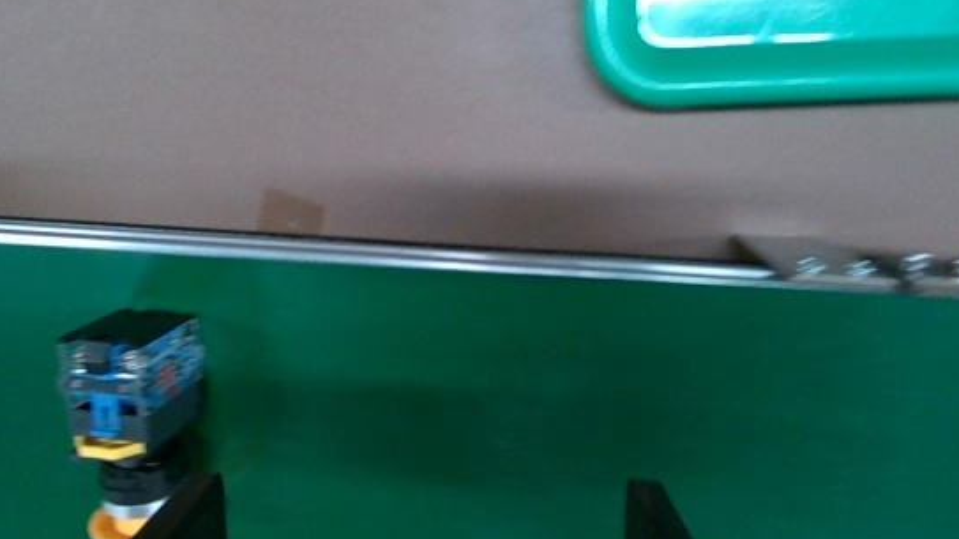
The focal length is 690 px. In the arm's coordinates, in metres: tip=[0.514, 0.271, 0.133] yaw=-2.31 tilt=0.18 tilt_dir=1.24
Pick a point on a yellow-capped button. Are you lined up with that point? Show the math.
Yellow-capped button: pixel (128, 398)
Going straight down, the gripper lands at: (476, 386)
Offset right in the picture ~ -0.105 m
Offset up in the picture ~ 0.005 m
Picture right, in the arm's axes = (cos(yaw), sin(yaw)) = (cos(-2.31), sin(-2.31)) = (-0.674, -0.739)
Picture up, in the arm's axes = (-sin(yaw), cos(yaw)) = (0.739, -0.674)
Move = offset right * picture right + offset up * picture up = -0.105 * (-0.674, -0.739) + 0.005 * (0.739, -0.674) = (0.074, 0.074) m
New position = tip + move = (0.514, 0.271) + (0.074, 0.074) = (0.588, 0.345) m
Distance to move = sqrt(0.074**2 + 0.074**2) = 0.105 m
Lined up (within 0.02 m)? 0.105 >= 0.02, so no
